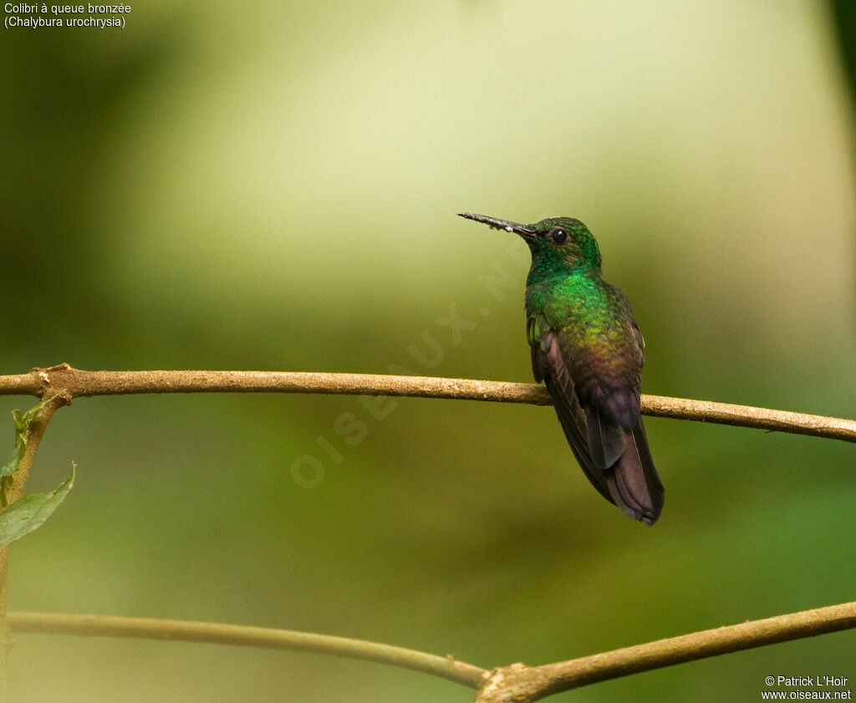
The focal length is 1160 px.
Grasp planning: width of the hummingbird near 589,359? 0.030 metres
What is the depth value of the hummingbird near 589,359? 0.302 metres
